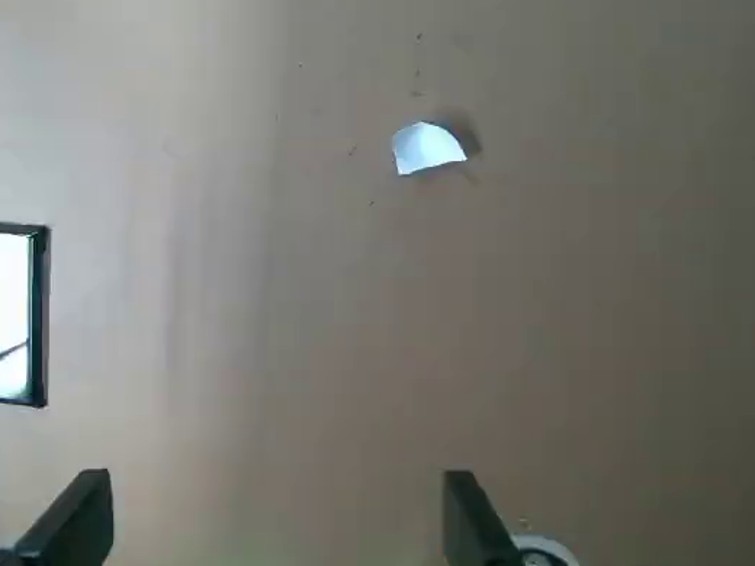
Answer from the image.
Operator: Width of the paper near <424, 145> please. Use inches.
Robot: around 2.4 inches
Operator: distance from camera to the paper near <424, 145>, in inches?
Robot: around 22.3 inches
